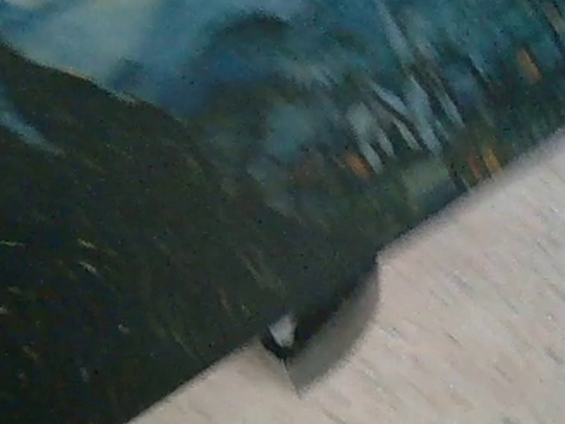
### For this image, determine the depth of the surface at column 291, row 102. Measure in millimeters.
The depth is 90 mm.

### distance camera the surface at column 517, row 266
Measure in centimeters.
It's roughly 20.0 cm from the lens.

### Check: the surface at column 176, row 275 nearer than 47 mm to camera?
No

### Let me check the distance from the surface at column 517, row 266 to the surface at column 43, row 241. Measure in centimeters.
Around 15.9 cm.

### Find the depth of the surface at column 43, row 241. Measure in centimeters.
Estimated at 7.5 cm.

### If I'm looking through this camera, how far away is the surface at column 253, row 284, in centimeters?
About 8.5 cm from the camera.

